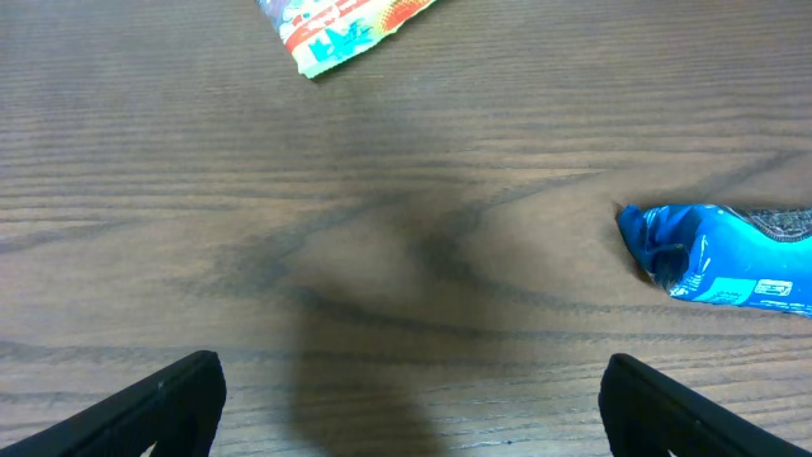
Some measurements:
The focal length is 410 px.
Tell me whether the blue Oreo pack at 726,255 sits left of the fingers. no
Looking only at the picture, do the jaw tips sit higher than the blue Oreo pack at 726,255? No.
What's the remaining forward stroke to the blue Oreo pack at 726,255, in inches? I'd say 2.9 in.
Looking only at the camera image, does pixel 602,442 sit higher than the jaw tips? No.
